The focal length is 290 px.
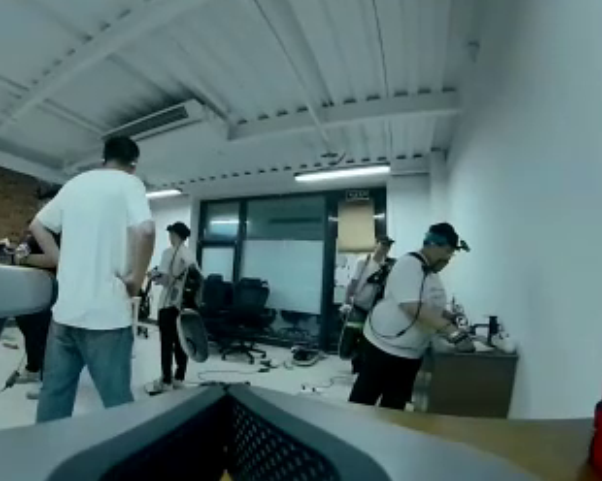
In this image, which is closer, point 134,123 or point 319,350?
point 134,123

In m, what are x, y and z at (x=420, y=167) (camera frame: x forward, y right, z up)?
(4.087, 1.684, 1.004)

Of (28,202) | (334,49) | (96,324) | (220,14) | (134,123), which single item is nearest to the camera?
(96,324)

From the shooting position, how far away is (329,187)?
4.777 m

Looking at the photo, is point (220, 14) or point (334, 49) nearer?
point (220, 14)

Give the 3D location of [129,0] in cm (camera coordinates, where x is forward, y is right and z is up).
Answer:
(150.5, -110.6, 173.5)

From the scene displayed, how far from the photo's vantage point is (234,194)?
5.053 metres

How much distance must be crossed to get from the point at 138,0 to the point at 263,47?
1022 mm

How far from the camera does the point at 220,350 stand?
3.661 m

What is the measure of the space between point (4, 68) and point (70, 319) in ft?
9.522

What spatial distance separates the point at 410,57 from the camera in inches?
88.36

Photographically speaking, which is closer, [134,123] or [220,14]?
[220,14]

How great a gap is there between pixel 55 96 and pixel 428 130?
4276mm

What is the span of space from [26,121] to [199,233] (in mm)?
3318

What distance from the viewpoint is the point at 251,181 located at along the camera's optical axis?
4916mm

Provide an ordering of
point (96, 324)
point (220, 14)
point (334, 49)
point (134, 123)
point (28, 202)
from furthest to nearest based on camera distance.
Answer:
point (28, 202) → point (134, 123) → point (334, 49) → point (220, 14) → point (96, 324)

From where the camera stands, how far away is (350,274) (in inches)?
176.76

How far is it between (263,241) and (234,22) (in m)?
3.590

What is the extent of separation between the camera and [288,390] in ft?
8.574

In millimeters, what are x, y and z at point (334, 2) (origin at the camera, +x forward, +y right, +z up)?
(1744, 306, 1613)

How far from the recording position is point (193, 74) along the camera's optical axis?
2402 mm

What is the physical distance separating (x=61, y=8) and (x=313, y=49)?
200.3cm

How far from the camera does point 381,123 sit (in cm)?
326.8
